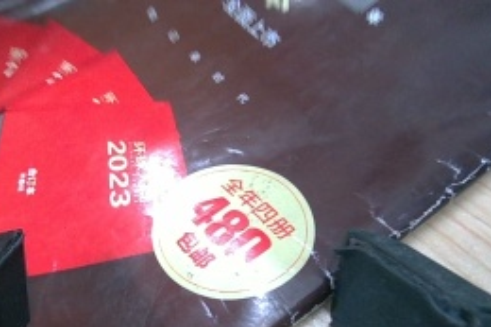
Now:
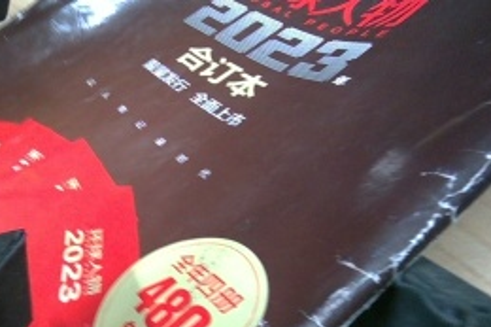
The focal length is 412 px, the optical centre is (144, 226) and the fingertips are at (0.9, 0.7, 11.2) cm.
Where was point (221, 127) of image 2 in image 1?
[256, 46]
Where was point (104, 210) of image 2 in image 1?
[144, 125]
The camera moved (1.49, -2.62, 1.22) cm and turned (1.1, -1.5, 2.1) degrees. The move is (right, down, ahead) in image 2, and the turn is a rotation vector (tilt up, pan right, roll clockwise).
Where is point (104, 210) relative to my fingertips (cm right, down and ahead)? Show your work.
Match in image 1: (144, 125)
Lens distortion: small
Without the rotation = (144, 125) rotated by (-1.1, 1.5, -2.1) degrees = (151, 133)
Parallax in y = 133 - 210 = -77 px
Pixels from centre = 133 - 226 = -93 px
Depth = (focal length × move down - pixels from centre × move ahead) / parallax = (412 × (-2.62) - (-93) × 1.22) / (-77) = (-1079.44 - (-113.46)) / (-77) = -965.98 / (-77) = 12.5 cm
Right of the camera = (x - centre x) × depth / focal length = (104 - 144) × 12.5 / 412 = -1.2 cm
Down from the camera = (y - centre y) × depth / focal length = (210 - 226) × 12.5 / 412 = -0.5 cm
Offset = (right, down, depth) - fingertips = (-1.2, -0.5, 12.5) - (0.9, 0.7, 11.2) = (-2.1, -1.2, 1.3) cm
Would closing now pinch that exact spot? no
